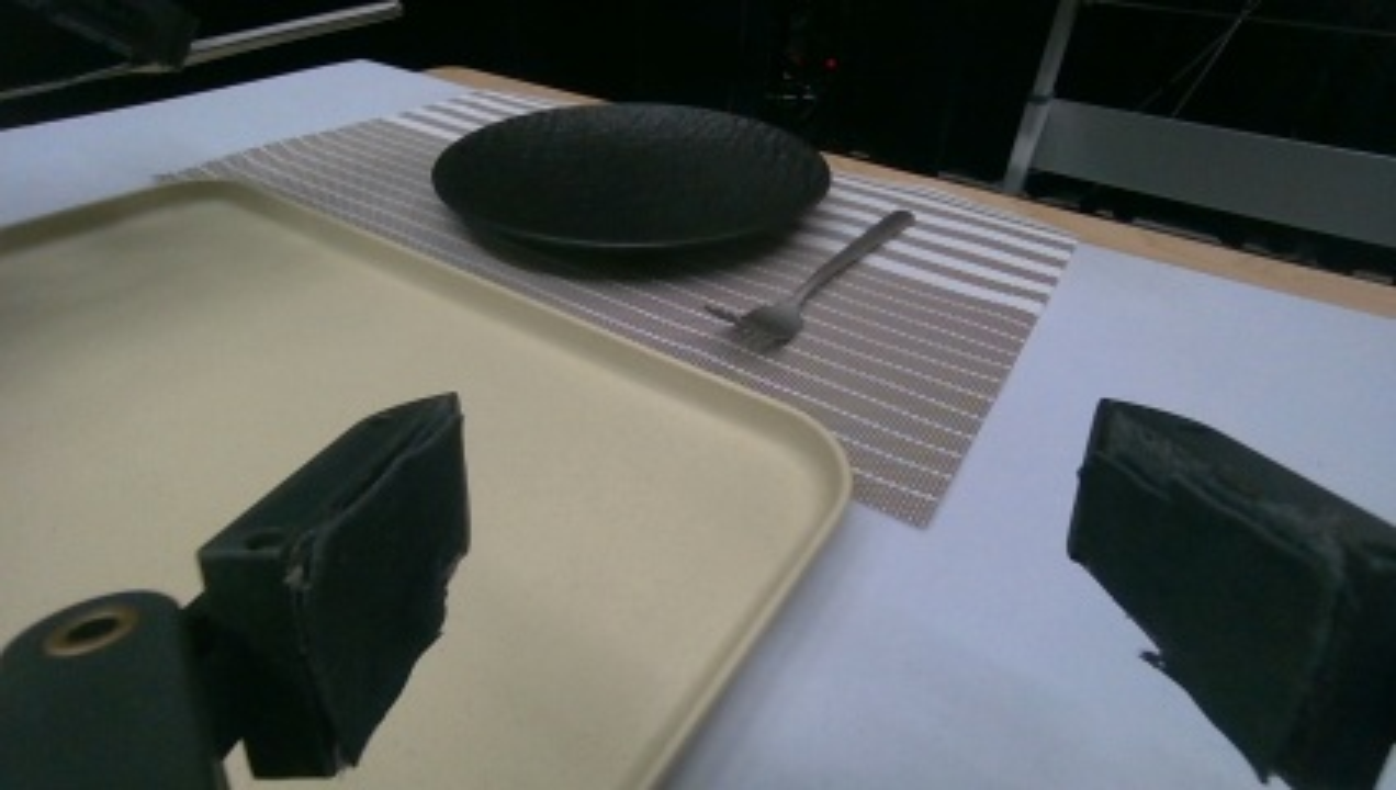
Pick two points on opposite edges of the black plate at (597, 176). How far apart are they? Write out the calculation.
Actual span ≈ 20.2 cm
Opposite edges: (432, 179), (828, 179)
Span in pixels = 828 − 432 = 396 px
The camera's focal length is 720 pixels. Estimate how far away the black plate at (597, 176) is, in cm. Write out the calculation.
Distance = focal length × actual span ÷ span in pixels = 720 × 20.2 ÷ 396 = 36.7 cm
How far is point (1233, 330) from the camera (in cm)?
31.1
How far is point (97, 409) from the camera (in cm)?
24.0
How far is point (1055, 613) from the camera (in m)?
0.191
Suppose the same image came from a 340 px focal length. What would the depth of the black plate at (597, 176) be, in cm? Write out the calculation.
Distance = focal length × actual span ÷ span in pixels = 340 × 20.2 ÷ 396 = 17.3 cm
